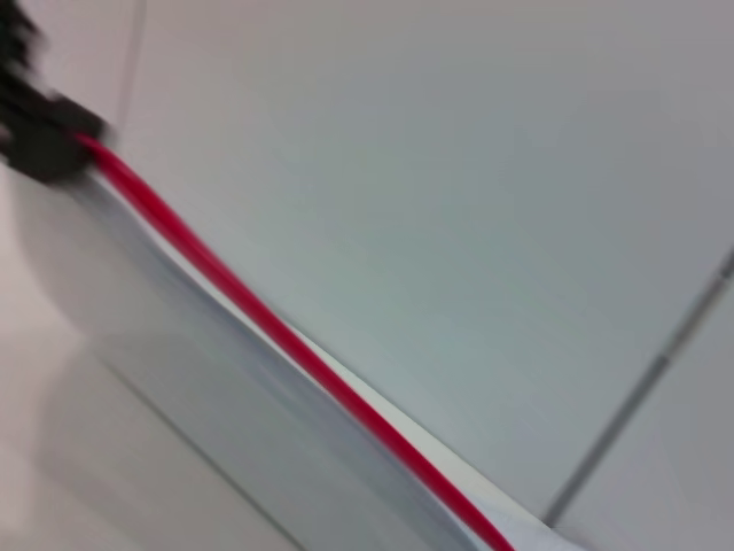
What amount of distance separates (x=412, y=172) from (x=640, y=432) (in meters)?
0.169

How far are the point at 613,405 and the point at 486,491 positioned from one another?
90mm

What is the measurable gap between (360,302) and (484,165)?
0.115 metres

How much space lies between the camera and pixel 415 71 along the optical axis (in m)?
0.351

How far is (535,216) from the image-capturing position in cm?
33.1

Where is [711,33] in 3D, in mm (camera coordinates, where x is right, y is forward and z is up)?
(130, 270, 94)

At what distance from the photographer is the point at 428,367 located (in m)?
0.390

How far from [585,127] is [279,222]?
7.87 inches

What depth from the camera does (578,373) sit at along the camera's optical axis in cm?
33.7

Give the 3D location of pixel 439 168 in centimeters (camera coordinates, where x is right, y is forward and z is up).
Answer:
(3.3, 35.5, 5.6)

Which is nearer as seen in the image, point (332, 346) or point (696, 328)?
point (696, 328)

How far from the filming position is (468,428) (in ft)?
1.261

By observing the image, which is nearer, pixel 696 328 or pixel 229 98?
pixel 696 328

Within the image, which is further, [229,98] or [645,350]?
[229,98]

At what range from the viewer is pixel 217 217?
0.465 m

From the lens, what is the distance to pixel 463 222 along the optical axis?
0.355 m

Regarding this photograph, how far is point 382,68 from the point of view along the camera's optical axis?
1.188ft

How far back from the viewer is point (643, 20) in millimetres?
281

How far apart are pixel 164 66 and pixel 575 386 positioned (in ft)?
1.074

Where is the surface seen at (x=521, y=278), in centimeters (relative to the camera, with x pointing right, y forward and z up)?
(7.3, 34.4, -0.1)

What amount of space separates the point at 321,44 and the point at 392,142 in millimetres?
69
